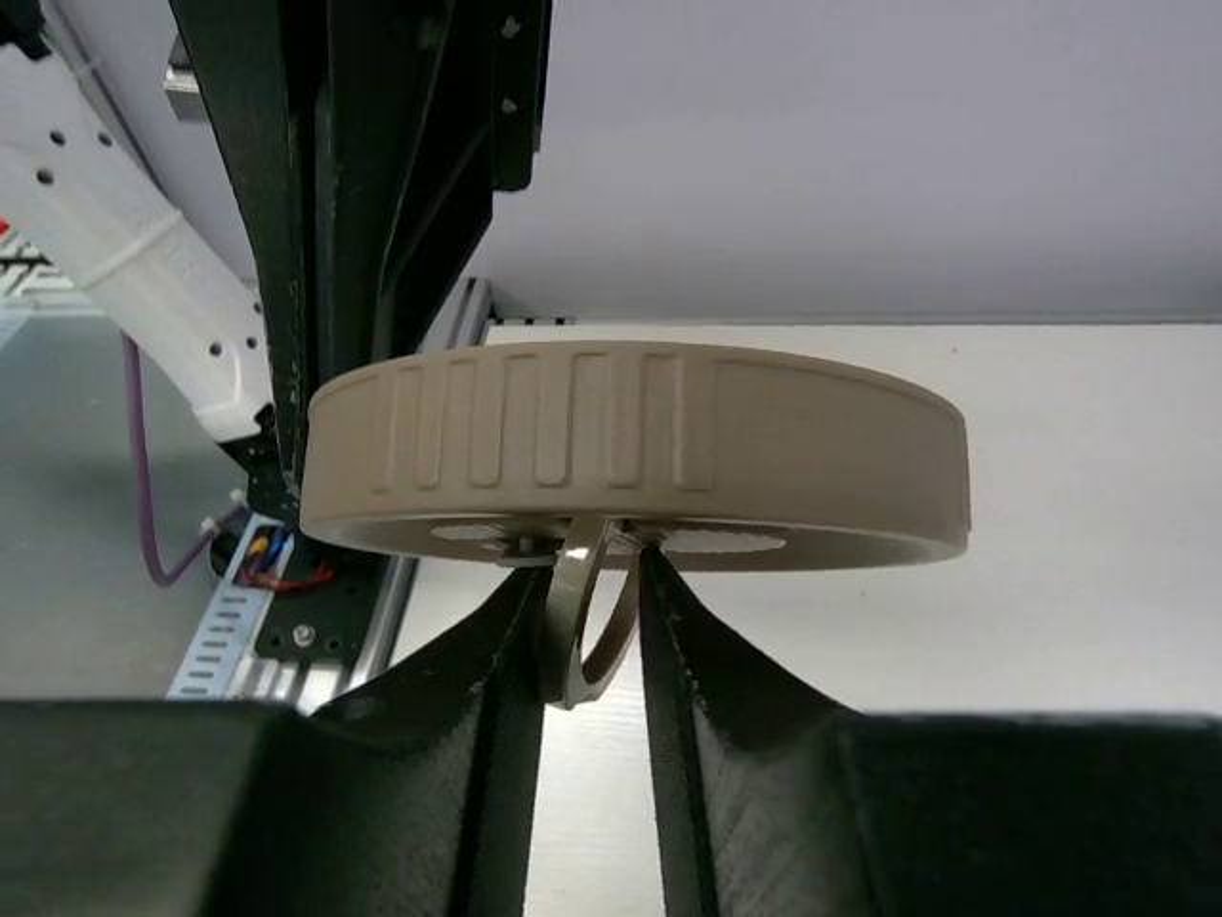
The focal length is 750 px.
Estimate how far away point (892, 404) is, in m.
0.099
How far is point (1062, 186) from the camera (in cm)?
60.3
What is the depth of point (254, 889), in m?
0.030
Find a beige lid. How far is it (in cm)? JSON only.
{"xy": [749, 459], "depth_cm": 8.9}
